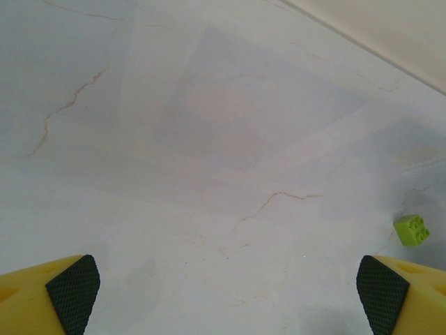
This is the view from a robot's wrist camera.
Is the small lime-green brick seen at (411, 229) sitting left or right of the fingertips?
right
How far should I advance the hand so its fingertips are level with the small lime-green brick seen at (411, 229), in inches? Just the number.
8.5
